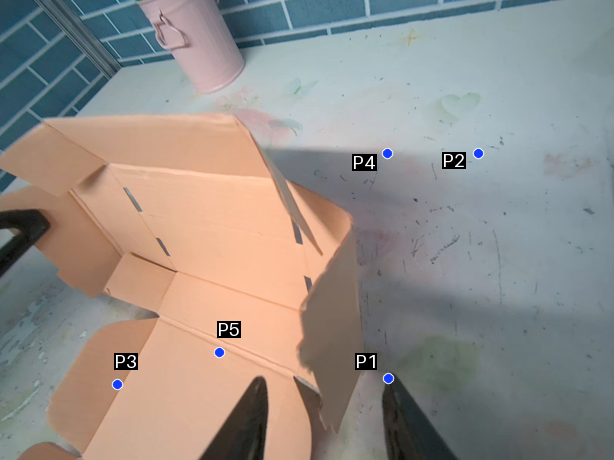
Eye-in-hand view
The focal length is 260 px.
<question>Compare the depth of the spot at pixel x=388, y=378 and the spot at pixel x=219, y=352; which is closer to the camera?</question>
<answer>The spot at pixel x=388, y=378</answer>
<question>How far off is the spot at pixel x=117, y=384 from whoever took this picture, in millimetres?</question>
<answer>207 mm</answer>
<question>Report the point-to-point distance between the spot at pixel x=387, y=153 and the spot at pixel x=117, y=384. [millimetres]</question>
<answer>293 mm</answer>
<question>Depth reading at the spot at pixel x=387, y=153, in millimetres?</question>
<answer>247 mm</answer>
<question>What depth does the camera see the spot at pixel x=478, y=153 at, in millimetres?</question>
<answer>214 mm</answer>
